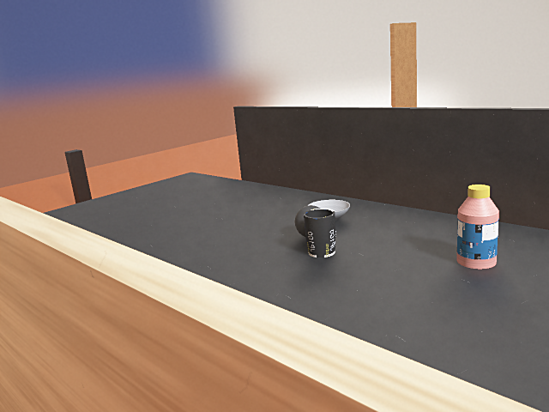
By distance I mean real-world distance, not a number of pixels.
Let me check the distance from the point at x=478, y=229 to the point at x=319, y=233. 24.4 cm
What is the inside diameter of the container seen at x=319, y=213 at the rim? 4.7 cm
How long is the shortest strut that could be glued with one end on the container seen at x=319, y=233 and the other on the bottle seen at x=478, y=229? 19.4 cm
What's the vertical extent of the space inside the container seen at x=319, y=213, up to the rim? 6.7 cm
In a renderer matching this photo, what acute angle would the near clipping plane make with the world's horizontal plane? 73°
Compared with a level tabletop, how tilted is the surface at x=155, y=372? 90°
